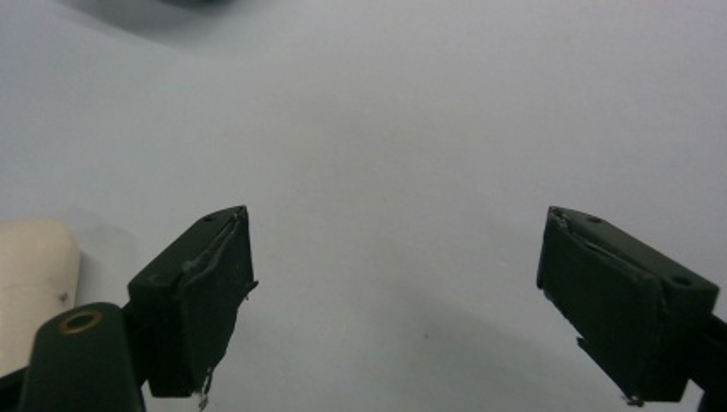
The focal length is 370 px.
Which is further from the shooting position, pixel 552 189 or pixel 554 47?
pixel 554 47

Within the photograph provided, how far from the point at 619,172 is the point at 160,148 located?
218 mm

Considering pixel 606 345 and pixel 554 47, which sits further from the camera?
pixel 554 47

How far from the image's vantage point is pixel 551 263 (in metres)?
0.090

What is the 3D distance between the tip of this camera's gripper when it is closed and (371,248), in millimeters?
43

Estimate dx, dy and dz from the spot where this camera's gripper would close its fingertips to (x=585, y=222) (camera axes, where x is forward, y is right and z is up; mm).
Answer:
(-28, 42, 3)

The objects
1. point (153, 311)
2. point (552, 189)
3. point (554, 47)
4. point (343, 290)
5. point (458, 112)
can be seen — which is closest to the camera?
point (153, 311)

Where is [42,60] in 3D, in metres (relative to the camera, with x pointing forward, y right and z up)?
(0.204, -0.176, 0.079)

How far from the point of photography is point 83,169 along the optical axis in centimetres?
16.9

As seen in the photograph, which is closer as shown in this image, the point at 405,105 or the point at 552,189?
the point at 552,189

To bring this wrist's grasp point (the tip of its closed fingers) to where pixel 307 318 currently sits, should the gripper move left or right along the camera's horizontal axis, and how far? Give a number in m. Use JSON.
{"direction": "left", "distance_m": 0.029}

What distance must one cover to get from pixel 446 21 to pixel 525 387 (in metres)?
0.204

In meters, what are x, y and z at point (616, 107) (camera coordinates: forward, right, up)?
(0.196, 0.134, 0.052)

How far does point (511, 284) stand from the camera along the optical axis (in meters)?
0.148

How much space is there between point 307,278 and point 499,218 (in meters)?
0.086

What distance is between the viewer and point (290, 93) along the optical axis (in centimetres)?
19.6

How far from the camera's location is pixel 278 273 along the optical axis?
147 millimetres

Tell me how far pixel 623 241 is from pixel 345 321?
0.094 meters

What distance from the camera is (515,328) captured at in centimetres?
14.0

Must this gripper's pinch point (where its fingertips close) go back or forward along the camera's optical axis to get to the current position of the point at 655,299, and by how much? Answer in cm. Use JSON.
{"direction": "back", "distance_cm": 4.9}

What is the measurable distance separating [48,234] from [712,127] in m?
0.299

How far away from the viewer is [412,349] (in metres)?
0.135

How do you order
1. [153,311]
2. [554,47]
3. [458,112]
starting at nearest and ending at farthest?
[153,311]
[458,112]
[554,47]

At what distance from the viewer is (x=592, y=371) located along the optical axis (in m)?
0.133

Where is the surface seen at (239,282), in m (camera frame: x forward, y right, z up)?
(0.089, -0.029, -0.018)

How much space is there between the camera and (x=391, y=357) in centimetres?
13.4

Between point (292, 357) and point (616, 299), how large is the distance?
0.336 ft
